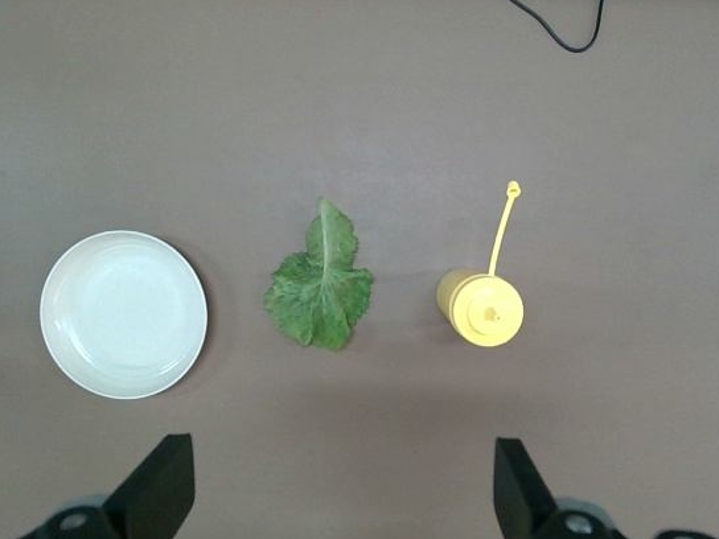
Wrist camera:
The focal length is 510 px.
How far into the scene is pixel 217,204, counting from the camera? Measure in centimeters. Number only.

61.8

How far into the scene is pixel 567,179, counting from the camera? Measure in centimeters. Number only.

58.9

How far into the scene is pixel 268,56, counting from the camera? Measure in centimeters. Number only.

60.5

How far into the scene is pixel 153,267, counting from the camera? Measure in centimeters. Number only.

61.9

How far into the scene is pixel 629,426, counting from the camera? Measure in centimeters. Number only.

59.9

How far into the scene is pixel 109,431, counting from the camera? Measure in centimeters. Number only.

64.0

